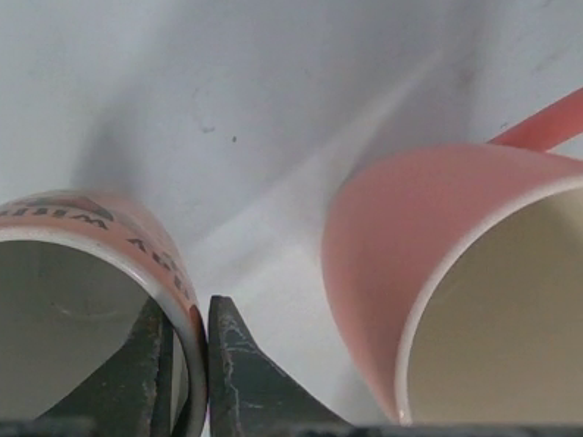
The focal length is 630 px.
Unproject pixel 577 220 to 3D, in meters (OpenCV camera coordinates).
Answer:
(0.076, 0.001, 0.180)

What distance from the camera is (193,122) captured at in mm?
212

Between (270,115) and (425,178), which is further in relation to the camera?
(270,115)

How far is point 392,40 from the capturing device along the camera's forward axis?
0.723 feet

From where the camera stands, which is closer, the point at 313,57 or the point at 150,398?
the point at 150,398

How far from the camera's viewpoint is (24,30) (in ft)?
0.633

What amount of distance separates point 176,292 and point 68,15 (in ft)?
0.391

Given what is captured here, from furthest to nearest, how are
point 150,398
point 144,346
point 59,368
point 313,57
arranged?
point 313,57 → point 59,368 → point 144,346 → point 150,398

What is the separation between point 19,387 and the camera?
15.6cm

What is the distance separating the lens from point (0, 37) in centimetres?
19.2

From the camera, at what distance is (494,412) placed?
18.7 centimetres

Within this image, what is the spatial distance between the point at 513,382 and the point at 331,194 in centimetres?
8.4

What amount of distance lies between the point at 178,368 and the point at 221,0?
14.4 cm

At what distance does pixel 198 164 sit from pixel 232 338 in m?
0.116

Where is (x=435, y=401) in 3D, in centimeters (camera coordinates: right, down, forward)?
(4.1, 5.4, 19.1)

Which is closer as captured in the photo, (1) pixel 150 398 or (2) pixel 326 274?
(1) pixel 150 398

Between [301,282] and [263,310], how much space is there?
0.057ft

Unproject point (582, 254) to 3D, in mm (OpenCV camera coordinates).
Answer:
(78, 10, 183)

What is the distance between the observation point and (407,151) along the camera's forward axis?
224 mm

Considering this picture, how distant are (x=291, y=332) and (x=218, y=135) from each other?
7.9 centimetres

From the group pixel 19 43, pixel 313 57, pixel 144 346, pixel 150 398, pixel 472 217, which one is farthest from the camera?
pixel 313 57

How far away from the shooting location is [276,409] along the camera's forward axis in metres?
0.080

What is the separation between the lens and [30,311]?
17.6cm
